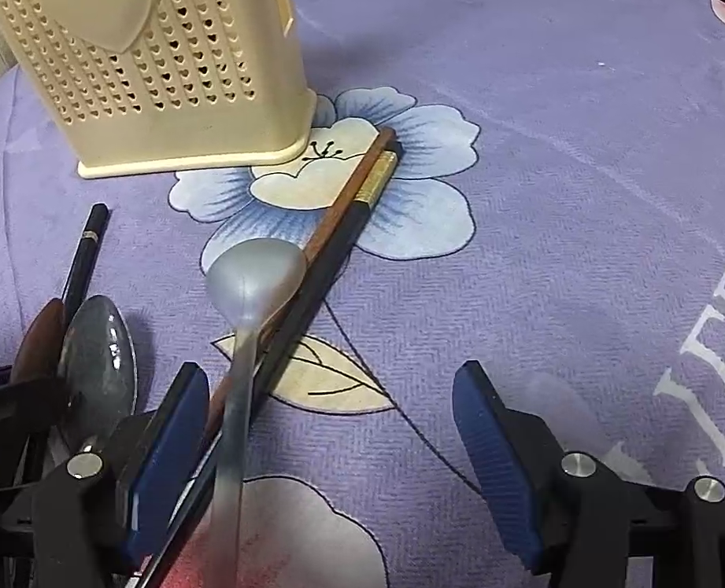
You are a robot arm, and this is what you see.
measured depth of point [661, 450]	5 inches
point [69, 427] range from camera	6 inches
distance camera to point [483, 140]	8 inches
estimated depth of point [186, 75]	7 inches
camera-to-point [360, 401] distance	6 inches
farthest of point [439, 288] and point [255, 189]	point [255, 189]
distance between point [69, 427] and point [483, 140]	8 inches
